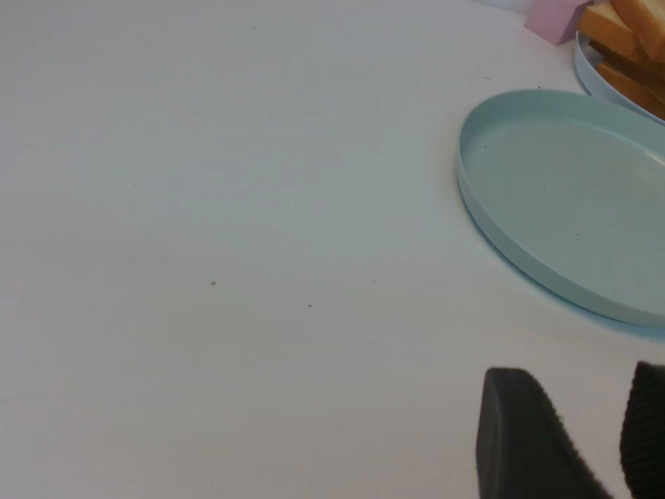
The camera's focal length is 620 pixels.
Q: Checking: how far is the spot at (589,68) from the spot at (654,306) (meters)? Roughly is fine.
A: Approx. 0.21 m.
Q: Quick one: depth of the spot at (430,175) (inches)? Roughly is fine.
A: Approx. 14 in.
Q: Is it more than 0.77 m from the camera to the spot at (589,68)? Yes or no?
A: No.
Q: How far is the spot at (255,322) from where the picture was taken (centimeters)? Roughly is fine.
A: Approx. 25 cm.
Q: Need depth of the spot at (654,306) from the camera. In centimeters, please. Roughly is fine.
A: Approx. 30 cm.
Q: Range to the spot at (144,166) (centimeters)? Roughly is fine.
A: Approx. 30 cm.
